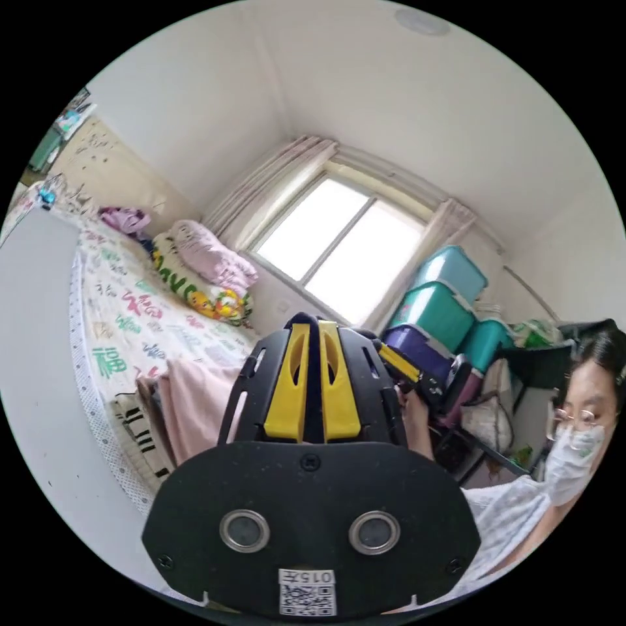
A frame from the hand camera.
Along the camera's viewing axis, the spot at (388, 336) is 1301 mm out.
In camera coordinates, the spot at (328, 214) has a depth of 2115 mm.
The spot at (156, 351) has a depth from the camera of 507 mm.
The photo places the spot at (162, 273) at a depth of 1091 mm.
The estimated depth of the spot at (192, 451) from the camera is 244 mm.
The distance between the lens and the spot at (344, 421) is 63 mm.
